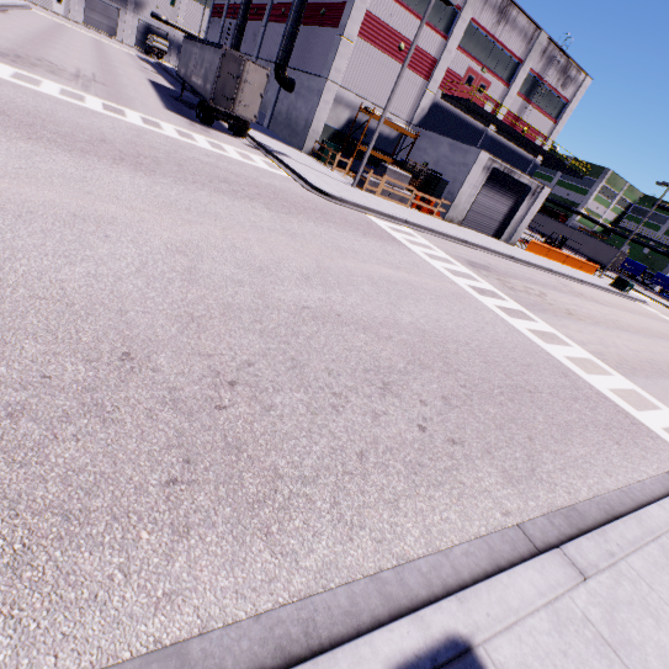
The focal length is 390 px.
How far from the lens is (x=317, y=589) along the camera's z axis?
3057 mm

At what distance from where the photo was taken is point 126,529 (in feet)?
9.32

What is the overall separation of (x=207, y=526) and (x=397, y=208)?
22.2 meters

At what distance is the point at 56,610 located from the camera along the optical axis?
2.31 m

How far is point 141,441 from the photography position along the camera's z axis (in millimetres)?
3489

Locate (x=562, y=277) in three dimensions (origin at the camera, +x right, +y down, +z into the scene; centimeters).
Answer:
(1701, -425, 2986)

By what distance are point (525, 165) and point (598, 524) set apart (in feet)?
138

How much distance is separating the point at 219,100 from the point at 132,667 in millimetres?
24202

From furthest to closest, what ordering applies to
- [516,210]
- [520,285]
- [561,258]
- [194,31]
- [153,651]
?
[194,31]
[561,258]
[516,210]
[520,285]
[153,651]

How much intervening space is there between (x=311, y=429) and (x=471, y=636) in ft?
7.65

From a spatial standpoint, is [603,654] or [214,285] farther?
[214,285]

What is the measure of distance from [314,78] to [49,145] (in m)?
24.3

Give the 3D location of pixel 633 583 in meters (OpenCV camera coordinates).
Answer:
(3.11, 2.59, 4.20)

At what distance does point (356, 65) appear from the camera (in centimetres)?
2689

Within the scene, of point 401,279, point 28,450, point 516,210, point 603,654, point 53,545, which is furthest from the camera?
point 516,210

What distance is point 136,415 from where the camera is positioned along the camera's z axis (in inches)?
146

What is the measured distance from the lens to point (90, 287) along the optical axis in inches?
200

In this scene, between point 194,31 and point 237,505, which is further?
point 194,31

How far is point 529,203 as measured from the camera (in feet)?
101

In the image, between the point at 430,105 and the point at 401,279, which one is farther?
the point at 430,105

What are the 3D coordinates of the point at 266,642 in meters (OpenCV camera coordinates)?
(-0.44, 1.99, 2.57)

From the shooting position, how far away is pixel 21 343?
3852mm

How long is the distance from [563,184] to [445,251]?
254 ft
